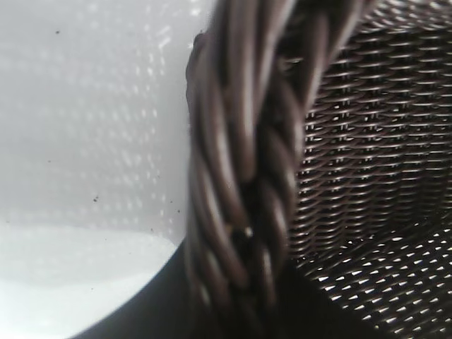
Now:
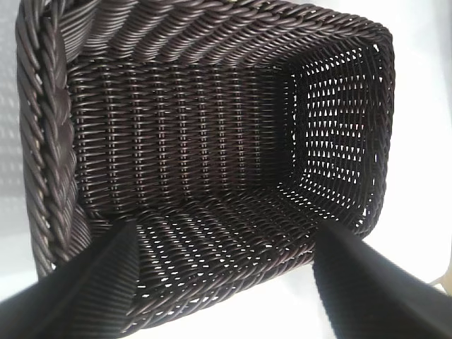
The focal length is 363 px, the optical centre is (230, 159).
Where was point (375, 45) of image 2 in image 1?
out of view
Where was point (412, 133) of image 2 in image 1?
out of view
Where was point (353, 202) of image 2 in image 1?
out of view
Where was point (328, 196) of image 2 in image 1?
out of view
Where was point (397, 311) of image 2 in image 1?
on the gripper
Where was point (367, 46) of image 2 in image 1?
out of view
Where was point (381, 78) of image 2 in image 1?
out of view
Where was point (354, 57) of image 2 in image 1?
out of view
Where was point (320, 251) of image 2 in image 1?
on the gripper
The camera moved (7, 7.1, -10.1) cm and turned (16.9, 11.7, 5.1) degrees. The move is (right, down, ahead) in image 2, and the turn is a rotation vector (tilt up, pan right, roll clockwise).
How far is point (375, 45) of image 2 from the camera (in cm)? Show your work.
Match in image 1: out of view, so can't triangulate
Depth: about 30.2 cm
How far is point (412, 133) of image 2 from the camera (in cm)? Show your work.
Match in image 1: out of view, so can't triangulate
Depth: about 60.2 cm
